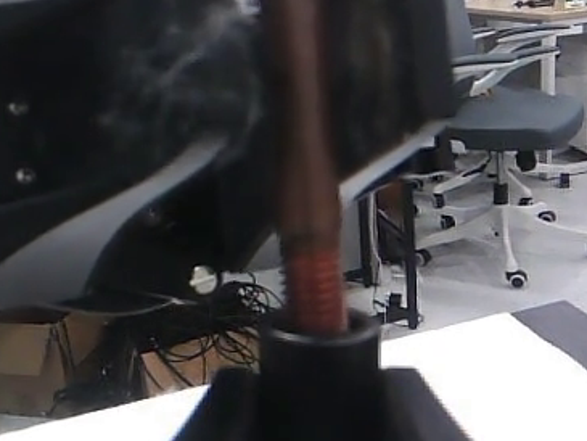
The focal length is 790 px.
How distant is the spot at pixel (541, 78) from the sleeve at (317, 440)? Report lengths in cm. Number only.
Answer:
348.9
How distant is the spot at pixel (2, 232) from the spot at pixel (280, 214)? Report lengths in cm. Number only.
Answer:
5.9
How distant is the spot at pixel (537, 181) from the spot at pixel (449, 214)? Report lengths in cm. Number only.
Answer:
62.2
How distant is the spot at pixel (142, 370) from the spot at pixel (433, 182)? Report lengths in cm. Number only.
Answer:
180.8
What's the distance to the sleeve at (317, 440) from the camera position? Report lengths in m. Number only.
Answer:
0.106
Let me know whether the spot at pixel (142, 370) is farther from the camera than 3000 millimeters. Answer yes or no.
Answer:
no
